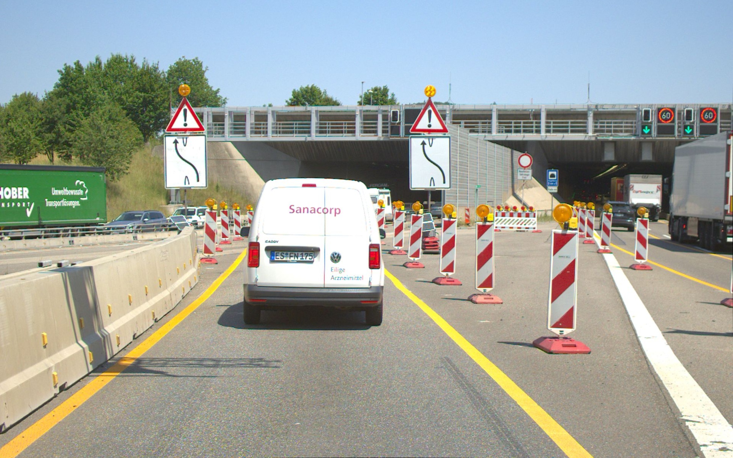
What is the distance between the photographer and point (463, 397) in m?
10.3

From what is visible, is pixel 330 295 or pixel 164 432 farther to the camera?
pixel 330 295

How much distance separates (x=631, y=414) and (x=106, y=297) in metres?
5.16

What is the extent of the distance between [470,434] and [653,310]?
11.4m

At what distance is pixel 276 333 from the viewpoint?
50.0 ft

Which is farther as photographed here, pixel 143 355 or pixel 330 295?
pixel 330 295

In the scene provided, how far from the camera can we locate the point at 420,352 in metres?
13.3

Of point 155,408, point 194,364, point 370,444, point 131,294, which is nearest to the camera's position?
point 370,444

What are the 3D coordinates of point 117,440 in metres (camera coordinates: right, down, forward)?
(-1.56, 1.36, 8.26)

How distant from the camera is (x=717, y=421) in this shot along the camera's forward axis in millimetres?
9420

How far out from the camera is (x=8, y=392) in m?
8.43

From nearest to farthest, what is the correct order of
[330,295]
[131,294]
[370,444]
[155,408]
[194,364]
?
[370,444], [155,408], [194,364], [131,294], [330,295]

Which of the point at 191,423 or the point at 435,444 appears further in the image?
the point at 191,423

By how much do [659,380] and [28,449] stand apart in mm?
5846

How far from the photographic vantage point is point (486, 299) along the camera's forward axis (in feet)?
67.0

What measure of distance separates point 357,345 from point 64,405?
4893 millimetres

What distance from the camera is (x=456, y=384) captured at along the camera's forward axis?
1097cm

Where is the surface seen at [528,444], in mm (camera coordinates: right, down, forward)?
(1041, 1389, 8297)

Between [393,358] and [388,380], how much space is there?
165cm

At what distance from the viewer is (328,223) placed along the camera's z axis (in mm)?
15360

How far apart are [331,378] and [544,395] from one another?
1.93 m

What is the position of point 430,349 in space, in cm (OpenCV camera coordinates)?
(71, 131, 1390)

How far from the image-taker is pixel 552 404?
10089 millimetres
